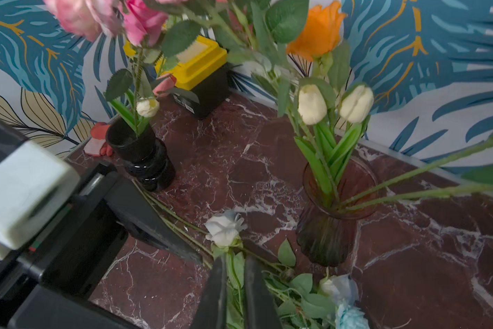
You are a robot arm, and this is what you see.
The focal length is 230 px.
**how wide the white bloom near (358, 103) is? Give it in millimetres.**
29 millimetres or so.

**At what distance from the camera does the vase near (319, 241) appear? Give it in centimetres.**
Roughly 39.2 centimetres.

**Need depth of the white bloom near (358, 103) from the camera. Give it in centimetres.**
27.1 centimetres, roughly.

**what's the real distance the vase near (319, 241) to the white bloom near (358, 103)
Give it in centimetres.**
It's about 23.6 centimetres.

